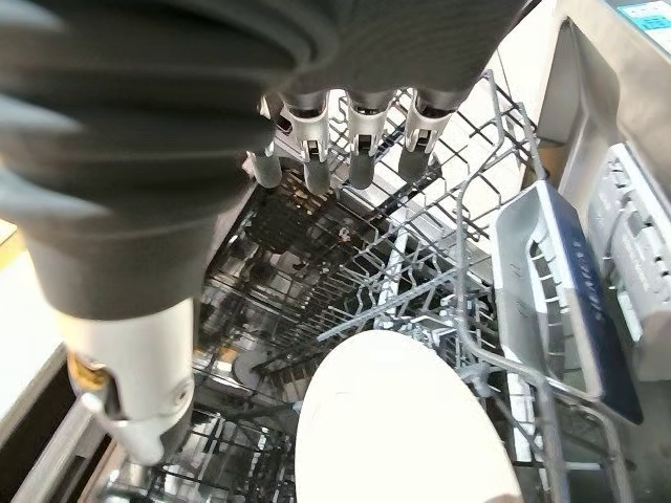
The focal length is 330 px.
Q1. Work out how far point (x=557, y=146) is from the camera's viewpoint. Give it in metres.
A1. 0.365 meters

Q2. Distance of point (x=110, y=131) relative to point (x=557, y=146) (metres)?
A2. 0.446 meters

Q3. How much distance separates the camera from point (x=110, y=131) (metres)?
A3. 0.044 meters

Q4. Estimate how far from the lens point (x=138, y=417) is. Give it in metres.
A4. 0.077 meters

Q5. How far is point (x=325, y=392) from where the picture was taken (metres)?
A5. 0.268 meters

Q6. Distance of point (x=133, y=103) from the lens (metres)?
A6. 0.046 meters

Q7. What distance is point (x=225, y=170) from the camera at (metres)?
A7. 0.060 meters

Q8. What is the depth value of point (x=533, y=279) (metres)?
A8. 0.243 meters

